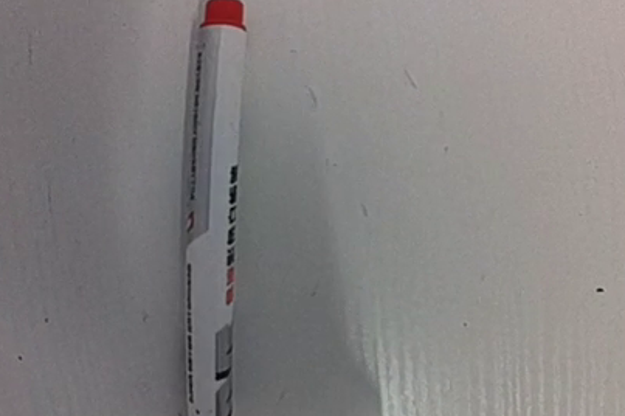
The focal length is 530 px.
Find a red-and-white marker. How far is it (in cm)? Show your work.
Position in the image: (214, 284)
Edges: (185, 293), (234, 294)
Size in pixels = √((234 - 185)² + (294 - 293)²) = 49 px
Physical size ≈ 1.1 cm
Distance from the camera = focal length × physical size / size in pixels = 530 × 1.1 / 49 = 11.9 cm
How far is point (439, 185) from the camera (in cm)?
12.7
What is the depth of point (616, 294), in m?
0.139
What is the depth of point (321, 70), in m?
0.120
